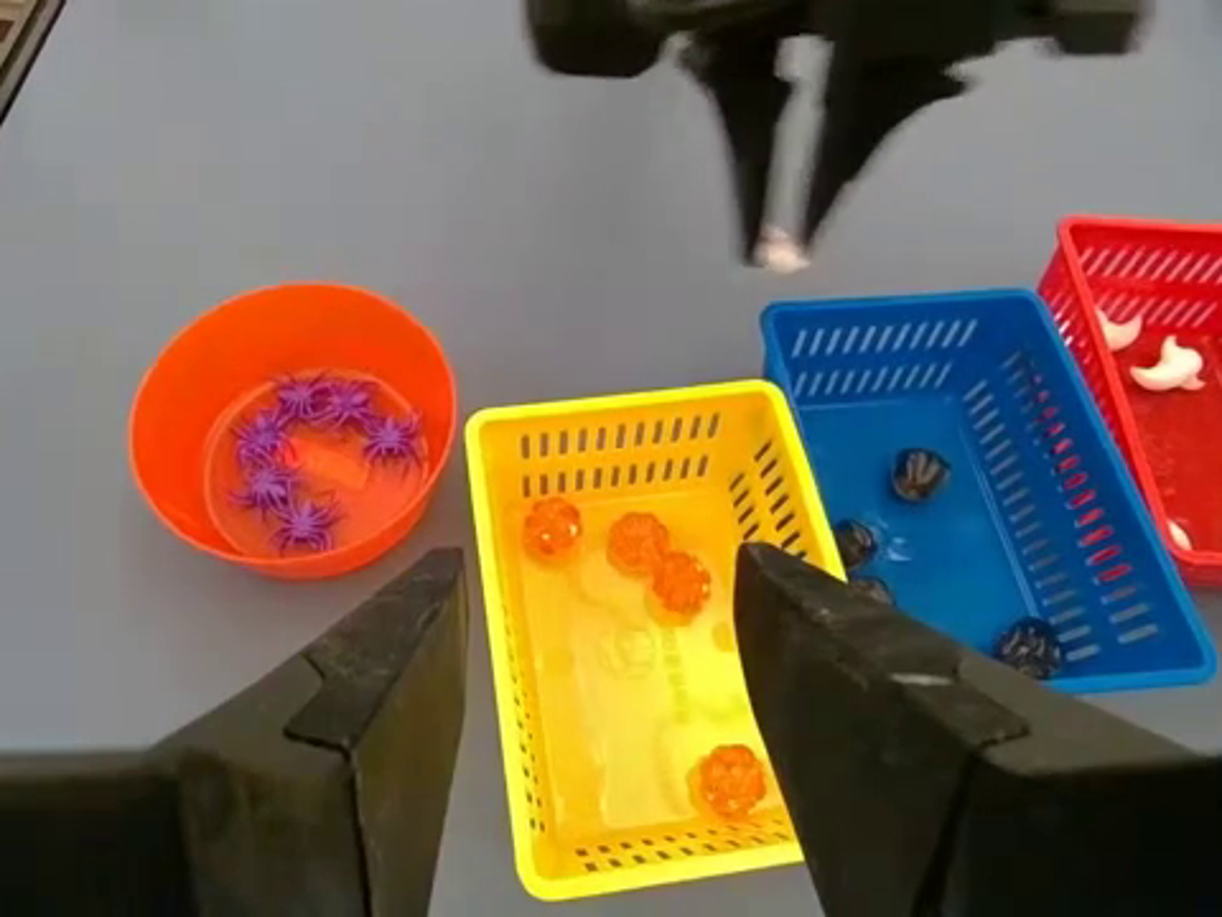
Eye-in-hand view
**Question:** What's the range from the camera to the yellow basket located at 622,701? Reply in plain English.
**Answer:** Roughly 11.5 in from the viewpoint.

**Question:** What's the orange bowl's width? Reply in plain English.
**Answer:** My estimate is 4.5 in.

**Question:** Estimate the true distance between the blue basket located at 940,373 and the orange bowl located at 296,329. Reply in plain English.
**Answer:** It comes to 10.6 in.

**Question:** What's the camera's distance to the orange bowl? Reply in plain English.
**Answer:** Depth: 13.4 in.

